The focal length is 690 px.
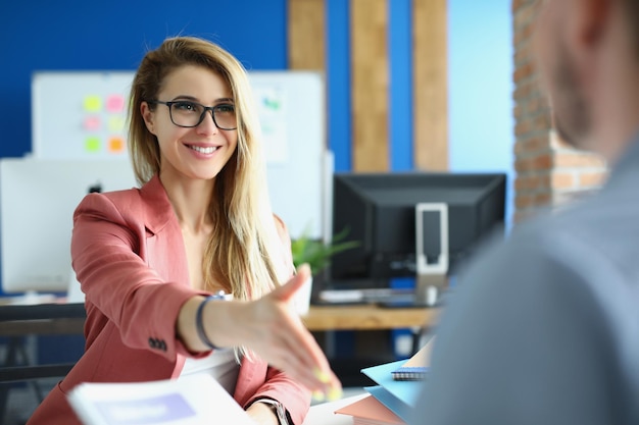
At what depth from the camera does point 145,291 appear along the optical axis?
912 mm

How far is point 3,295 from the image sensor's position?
4.42 metres

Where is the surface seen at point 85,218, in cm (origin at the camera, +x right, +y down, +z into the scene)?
(-43, 1, 127)

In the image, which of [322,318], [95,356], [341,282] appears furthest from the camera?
[341,282]

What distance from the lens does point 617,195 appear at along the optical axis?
34 cm

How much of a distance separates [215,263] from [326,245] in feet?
4.34

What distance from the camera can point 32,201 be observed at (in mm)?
2254

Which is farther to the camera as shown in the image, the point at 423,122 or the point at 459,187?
the point at 423,122

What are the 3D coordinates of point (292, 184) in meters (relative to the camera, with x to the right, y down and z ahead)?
(-0.18, -0.18, 4.59)

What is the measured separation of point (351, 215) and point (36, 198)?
110cm

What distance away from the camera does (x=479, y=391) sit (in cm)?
32

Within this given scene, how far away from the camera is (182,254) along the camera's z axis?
1.38m

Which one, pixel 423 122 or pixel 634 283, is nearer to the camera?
pixel 634 283

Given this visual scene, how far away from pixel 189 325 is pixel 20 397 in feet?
2.25

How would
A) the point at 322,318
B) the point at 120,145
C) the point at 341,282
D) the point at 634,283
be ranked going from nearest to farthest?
the point at 634,283
the point at 322,318
the point at 341,282
the point at 120,145

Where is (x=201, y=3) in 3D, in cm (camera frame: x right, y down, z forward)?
(-81, -143, 470)

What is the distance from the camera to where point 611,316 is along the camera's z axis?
29cm

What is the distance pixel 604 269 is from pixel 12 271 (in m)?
2.32

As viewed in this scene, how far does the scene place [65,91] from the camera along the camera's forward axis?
441 centimetres

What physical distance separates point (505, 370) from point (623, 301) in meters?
0.06

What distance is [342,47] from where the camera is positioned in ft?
15.9

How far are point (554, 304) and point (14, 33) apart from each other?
4893mm

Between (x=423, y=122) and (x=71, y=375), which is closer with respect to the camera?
(x=71, y=375)
